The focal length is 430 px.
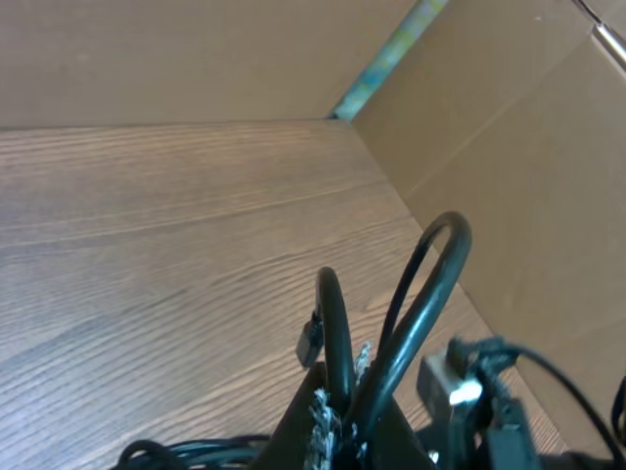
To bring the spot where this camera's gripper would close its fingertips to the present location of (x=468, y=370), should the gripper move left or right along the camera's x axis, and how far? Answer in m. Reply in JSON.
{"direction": "right", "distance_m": 0.086}

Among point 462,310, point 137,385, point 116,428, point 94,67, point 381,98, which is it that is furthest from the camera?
point 381,98

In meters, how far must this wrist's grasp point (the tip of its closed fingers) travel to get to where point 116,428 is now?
0.403

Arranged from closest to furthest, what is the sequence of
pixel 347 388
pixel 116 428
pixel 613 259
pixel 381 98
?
pixel 347 388 → pixel 116 428 → pixel 613 259 → pixel 381 98

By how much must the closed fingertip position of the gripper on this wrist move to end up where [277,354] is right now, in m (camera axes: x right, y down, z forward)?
(-0.052, 0.116, 0.444)

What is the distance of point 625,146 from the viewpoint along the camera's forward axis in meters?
0.564

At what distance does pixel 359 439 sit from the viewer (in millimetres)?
70

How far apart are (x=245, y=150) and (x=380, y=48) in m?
0.311

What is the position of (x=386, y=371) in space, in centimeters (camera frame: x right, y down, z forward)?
(1.4, 2.6, 8.0)

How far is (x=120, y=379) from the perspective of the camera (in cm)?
44.0

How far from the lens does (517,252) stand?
712mm

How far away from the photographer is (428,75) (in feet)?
2.531

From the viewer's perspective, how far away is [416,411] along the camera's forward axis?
59.7cm

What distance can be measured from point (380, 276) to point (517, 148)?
31.4cm

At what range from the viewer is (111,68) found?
1.716 feet

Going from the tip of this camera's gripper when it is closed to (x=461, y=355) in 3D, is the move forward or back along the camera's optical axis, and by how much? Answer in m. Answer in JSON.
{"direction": "forward", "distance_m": 0.161}

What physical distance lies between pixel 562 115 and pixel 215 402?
62.8 centimetres

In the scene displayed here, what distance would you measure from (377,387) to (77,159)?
22.42 inches

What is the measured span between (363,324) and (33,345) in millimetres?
401

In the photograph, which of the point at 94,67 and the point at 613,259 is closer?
the point at 94,67

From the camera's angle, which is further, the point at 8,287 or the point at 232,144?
the point at 232,144

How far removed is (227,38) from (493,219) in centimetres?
52.0

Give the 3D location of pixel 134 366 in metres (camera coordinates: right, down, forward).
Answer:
(-0.182, 0.135, 0.453)

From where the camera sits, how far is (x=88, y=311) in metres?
0.460

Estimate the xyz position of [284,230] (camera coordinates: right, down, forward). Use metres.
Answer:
(-0.041, -0.007, 0.658)

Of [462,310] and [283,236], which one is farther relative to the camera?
[462,310]

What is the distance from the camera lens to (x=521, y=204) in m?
0.692
